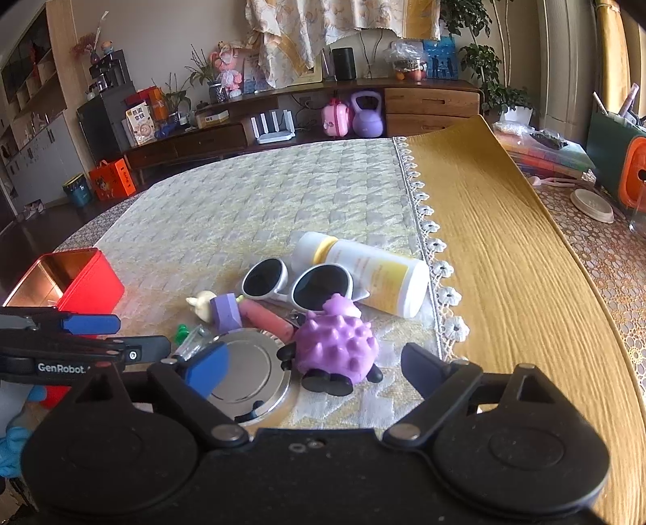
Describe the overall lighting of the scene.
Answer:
Bright indoor lighting
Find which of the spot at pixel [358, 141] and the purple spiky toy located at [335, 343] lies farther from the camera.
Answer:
Of the two, the spot at pixel [358, 141] and the purple spiky toy located at [335, 343], the farther is the spot at pixel [358, 141].
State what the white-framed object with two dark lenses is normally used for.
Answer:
Shielding eyes from sunlight
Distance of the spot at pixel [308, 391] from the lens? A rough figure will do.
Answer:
Measured from the camera, the spot at pixel [308, 391] is 0.19 meters away.
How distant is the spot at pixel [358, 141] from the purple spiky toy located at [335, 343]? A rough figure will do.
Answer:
The real-world distance between the purple spiky toy located at [335, 343] and the spot at pixel [358, 141] is approximately 0.49 meters.
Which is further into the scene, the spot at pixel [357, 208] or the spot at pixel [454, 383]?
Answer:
Of the spot at pixel [357, 208] and the spot at pixel [454, 383], the camera is farther from the spot at pixel [357, 208].
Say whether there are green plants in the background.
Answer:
Yes, there are
